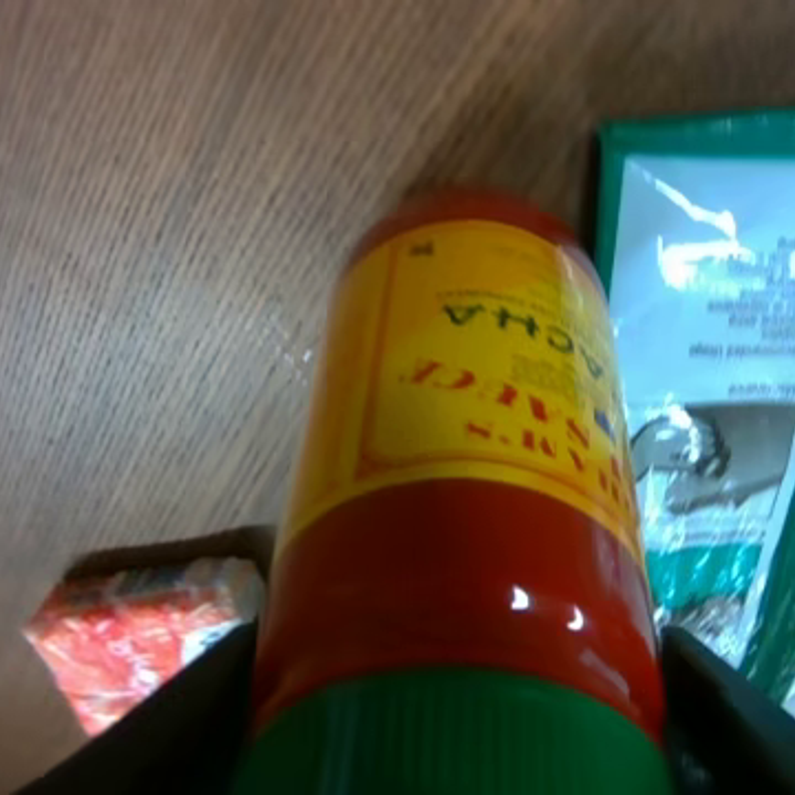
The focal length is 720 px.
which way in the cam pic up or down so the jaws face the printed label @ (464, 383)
up
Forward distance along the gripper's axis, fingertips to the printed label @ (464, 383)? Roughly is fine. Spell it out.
two centimetres
